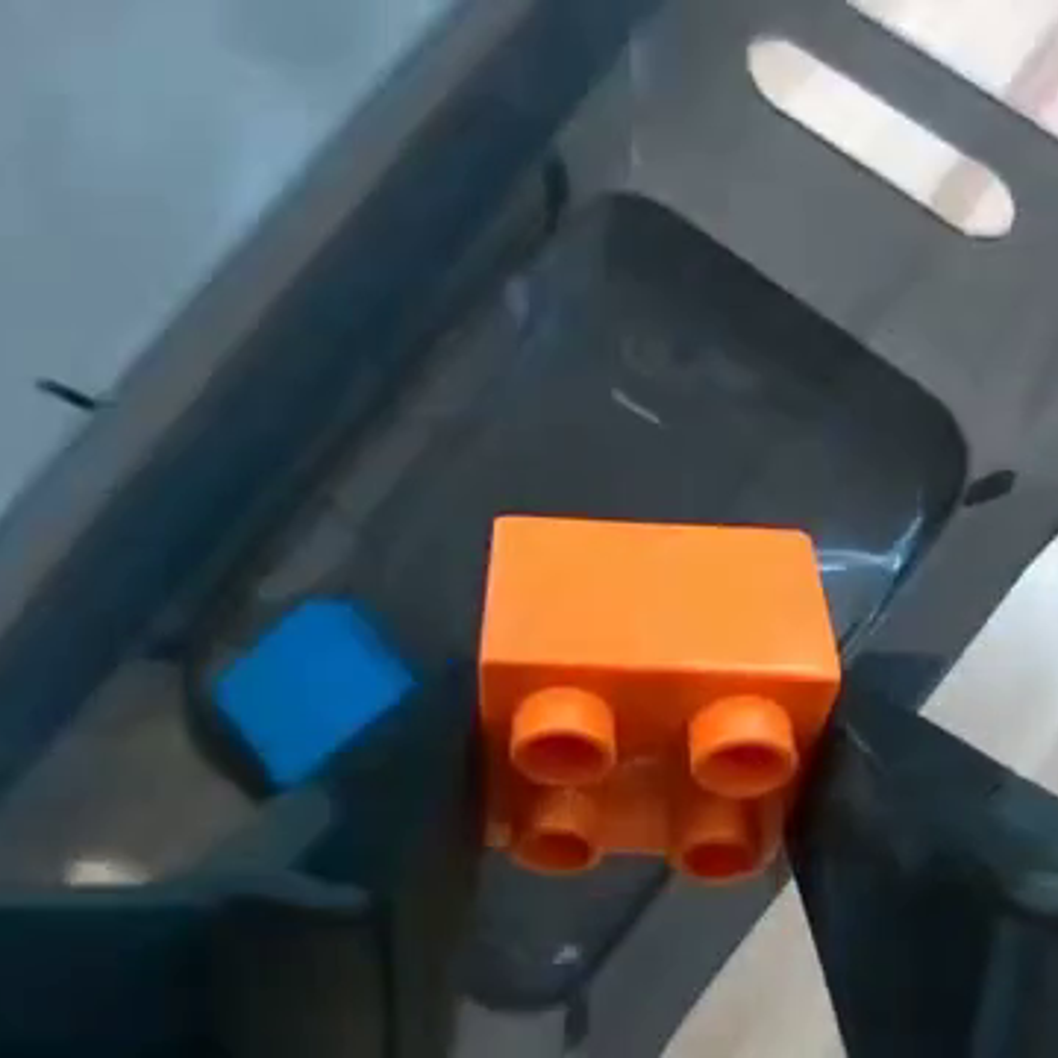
(1) A pointer held at the orange-red block at pixel (x=662, y=665) should indicate the blue block at pixel (x=321, y=677). Which way in the image does it aim horizontally, left or right?
Solution: left
(2) If the blue block at pixel (x=321, y=677) were pushed to the right in the image, would it end up nearer the photo's centre?
Solution: yes
(3) Using a heat-style depth colormap where near is light and far is dark, would the orange-red block at pixel (x=662, y=665) or the blue block at pixel (x=321, y=677) be the lighter patch? Answer the blue block at pixel (x=321, y=677) or the orange-red block at pixel (x=662, y=665).
Solution: the orange-red block
(4) In 'the orange-red block at pixel (x=662, y=665) is ___ the camera than the blue block at pixel (x=321, y=677)', which phrase, closer to or farther from, would make the sentence wrong?
Solution: farther from
